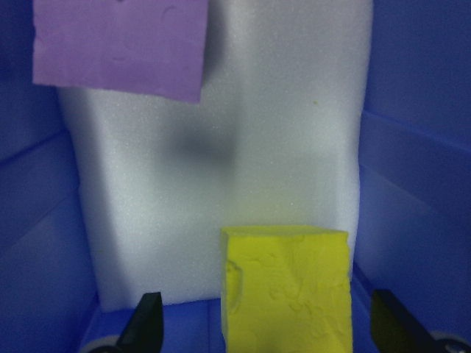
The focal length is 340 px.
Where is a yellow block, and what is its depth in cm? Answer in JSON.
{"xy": [287, 290], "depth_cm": 15.9}
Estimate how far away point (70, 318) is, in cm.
18.4
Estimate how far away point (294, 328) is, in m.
0.159
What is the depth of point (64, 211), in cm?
18.3
